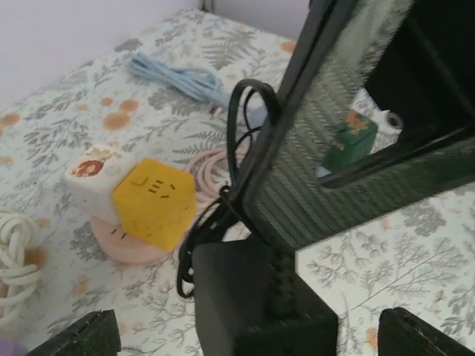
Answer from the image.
Knock the yellow cube @ <154, 201> into the plug: which way does the plug go on camera, right or left?
=> right
To get the yellow cube @ <154, 201> sharp after focusing on the plug, would the focus have to move closer in?
=> no
If the arm must stay on the far side of the plug from the yellow cube @ <154, 201>, which side of the plug should it be on, right or left?
=> right
Suppose a lens blur is added that grows stronger with distance from the camera. Which of the plug or the yellow cube @ <154, 201> would be less blurred?
=> the plug
Would the white cube @ <95, 168> get closer to the centre if the camera's view shifted left?
=> yes
Suppose the pink disc and a cup placed at the exact middle of the image trade positions. Which way does the pink disc travel, left or right?
=> right
